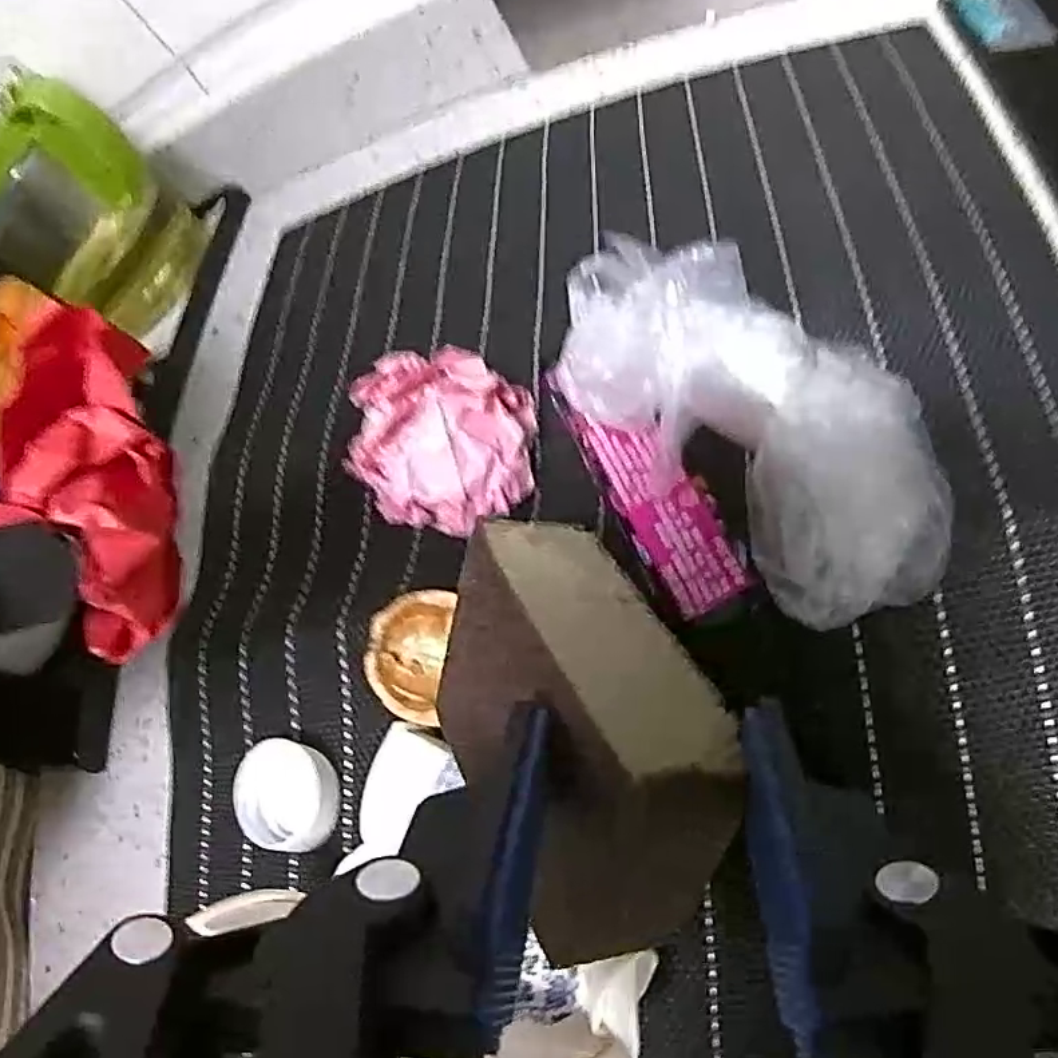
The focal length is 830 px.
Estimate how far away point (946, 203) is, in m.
0.227
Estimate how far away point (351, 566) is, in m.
0.245
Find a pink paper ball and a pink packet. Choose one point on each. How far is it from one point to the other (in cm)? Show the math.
Pink paper ball: at (446, 443), depth ~ 20.4 cm
Pink packet: at (660, 515), depth ~ 18.0 cm
Offset in the image plane ~ 5.7 cm
Depth offset = 20.4 - 18.0 = 2.4 cm
Straight-line distance = sqrt(offset in the image plane**2 + depth offset**2) = sqrt(5.7**2 + 2.4**2) = 6.2 cm
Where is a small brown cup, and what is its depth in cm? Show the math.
Pixel: (413, 657)
Edge pixels: (397, 719), (415, 592)
Apparent size = sqrt((415 - 397)**2 + (719 - 592)**2) = 128 px
Real size ~ 3.3 cm
Depth = focal length * real size / apparent size = 830 * 3.3 / 128 = 21.4 cm
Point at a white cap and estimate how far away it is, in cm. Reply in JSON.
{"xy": [286, 795], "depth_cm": 21.1}
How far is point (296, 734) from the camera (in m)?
0.226
